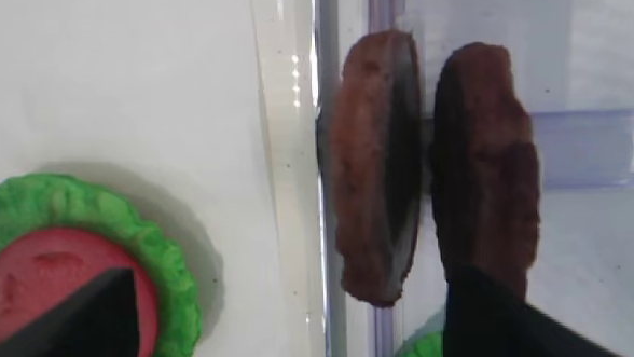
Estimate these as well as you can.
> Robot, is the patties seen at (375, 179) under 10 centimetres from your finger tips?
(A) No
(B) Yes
B
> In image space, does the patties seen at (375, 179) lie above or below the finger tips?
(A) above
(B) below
A
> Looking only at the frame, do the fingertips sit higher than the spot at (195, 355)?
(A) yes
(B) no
A
